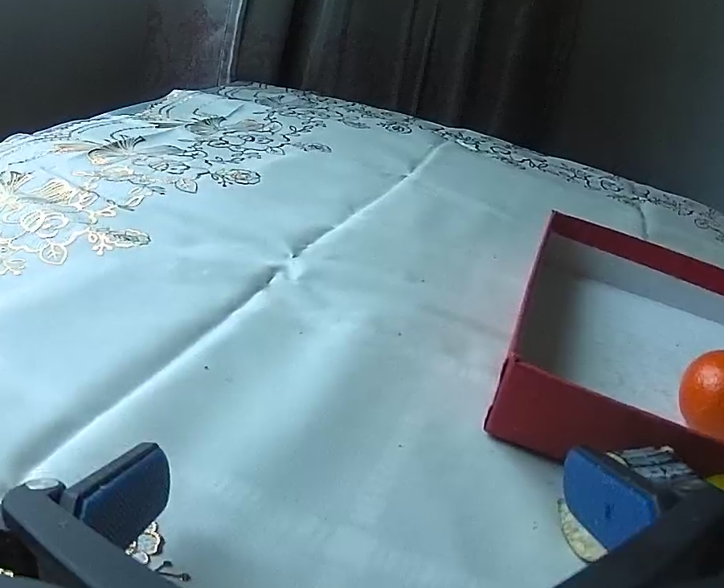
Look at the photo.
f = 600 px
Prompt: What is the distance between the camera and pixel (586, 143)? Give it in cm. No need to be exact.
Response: The camera is 127 cm from pixel (586, 143).

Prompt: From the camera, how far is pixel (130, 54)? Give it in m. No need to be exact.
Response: 0.78 m, roughly.

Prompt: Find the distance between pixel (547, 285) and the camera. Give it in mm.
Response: The depth is 332 mm.

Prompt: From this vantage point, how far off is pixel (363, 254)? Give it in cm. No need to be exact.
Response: About 33 cm.

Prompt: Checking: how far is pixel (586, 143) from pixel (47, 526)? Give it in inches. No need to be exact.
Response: That's roughly 54 in.

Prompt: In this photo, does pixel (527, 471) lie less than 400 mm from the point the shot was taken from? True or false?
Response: True.

